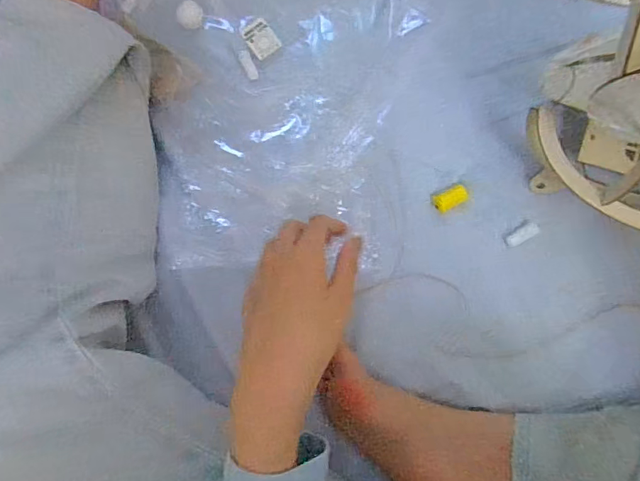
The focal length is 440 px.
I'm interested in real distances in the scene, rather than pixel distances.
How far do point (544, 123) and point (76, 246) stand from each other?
39.9 centimetres

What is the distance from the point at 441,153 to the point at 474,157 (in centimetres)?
3.3

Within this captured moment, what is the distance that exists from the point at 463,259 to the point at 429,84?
189mm

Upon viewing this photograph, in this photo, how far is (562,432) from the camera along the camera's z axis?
417 millimetres

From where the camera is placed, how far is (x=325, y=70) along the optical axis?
47.6 cm

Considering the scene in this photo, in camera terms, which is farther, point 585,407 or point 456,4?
point 456,4

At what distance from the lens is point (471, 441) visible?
0.42 meters

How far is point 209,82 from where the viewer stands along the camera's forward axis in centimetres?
47.9

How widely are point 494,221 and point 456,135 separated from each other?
9.8 centimetres

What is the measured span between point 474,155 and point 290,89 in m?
0.21

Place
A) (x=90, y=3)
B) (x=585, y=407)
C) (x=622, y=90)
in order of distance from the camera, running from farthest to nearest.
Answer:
(x=90, y=3) → (x=585, y=407) → (x=622, y=90)

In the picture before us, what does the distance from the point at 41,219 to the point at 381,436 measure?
1.157 ft

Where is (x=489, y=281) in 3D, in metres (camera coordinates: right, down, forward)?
(0.172, 0.042, 0.451)

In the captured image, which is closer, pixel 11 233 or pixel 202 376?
pixel 11 233

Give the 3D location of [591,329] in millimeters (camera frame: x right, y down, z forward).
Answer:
(267, 87, 436)

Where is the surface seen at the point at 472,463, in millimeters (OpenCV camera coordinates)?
(143, 209, 416)

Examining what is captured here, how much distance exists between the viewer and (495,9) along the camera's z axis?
1.548 ft

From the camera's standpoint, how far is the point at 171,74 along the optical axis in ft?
1.56

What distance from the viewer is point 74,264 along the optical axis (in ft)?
1.19

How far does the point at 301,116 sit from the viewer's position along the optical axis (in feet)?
1.56

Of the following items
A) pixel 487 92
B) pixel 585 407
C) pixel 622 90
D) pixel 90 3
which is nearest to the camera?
pixel 622 90

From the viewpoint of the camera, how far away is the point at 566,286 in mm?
444
